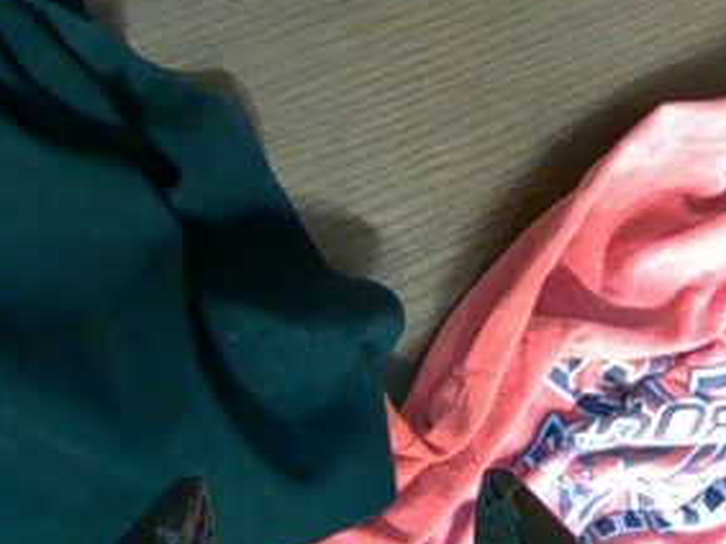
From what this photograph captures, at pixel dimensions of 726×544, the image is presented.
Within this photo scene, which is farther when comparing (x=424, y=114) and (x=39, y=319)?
(x=424, y=114)

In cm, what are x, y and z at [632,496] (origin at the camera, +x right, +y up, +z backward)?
(11.1, -9.3, -35.1)

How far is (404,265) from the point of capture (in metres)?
0.32

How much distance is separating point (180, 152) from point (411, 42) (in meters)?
0.10

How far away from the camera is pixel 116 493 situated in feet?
0.93

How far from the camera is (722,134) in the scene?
0.33 metres

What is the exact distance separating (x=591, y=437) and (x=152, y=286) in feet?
0.60

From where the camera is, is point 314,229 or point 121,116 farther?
point 314,229

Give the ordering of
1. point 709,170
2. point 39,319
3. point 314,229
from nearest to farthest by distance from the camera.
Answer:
1. point 39,319
2. point 314,229
3. point 709,170

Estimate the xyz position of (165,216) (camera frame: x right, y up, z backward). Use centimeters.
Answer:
(-6.7, 1.9, -28.0)

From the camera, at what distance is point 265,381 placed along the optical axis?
288 millimetres

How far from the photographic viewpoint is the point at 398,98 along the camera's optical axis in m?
0.31

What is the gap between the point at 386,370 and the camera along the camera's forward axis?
328mm

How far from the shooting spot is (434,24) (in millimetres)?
308

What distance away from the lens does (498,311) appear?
12.11 inches

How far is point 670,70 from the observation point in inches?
13.39

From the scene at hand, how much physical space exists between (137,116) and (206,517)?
0.21 metres

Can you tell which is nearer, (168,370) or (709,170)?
(168,370)

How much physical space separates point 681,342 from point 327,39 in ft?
0.60

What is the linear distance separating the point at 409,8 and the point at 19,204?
0.504 ft

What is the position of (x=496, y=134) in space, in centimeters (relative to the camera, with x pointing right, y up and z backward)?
(5.2, 5.4, -32.4)

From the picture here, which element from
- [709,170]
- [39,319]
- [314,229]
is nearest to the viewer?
[39,319]

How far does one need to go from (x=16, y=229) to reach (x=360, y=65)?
5.23 inches
